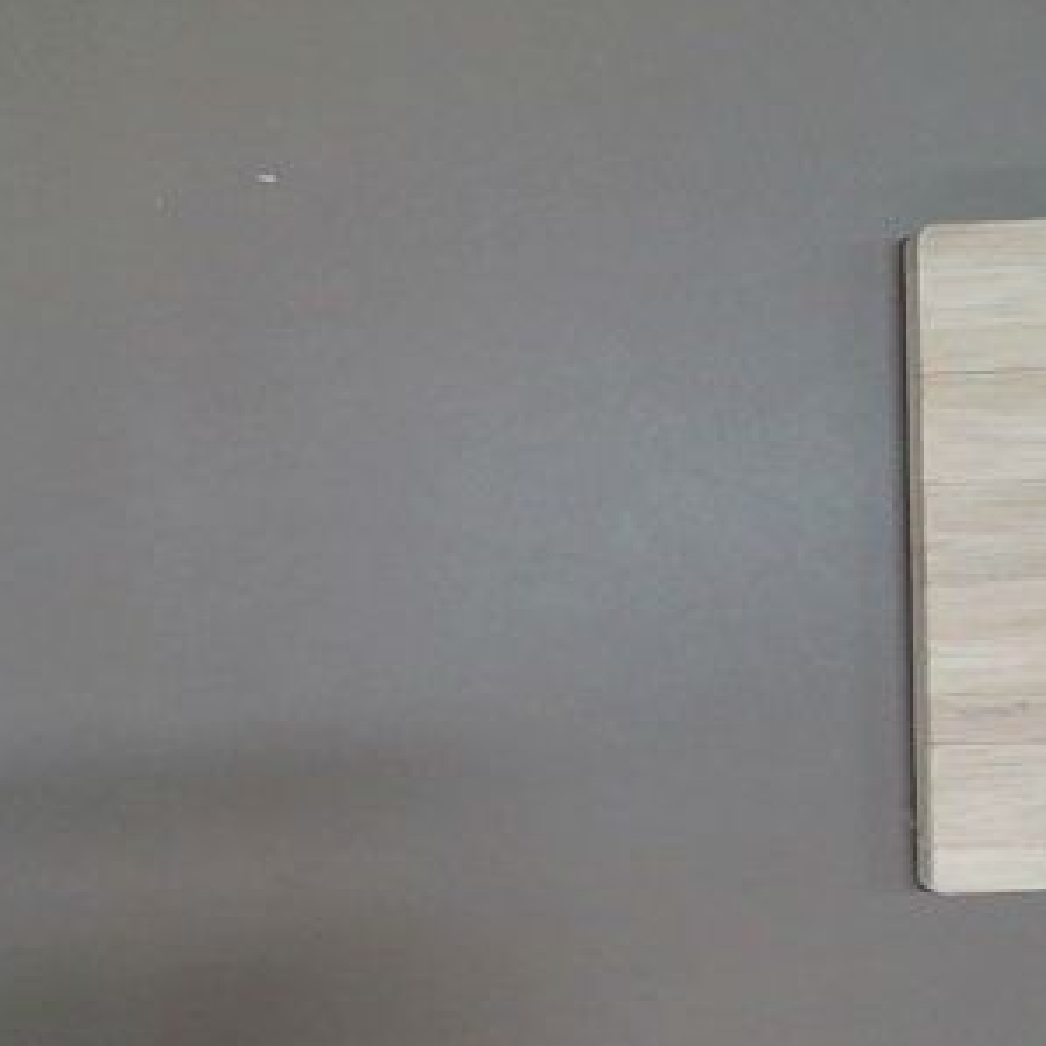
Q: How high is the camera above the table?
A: approximately 49.8 centimetres
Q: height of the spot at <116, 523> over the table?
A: approximately 0.0 centimetres
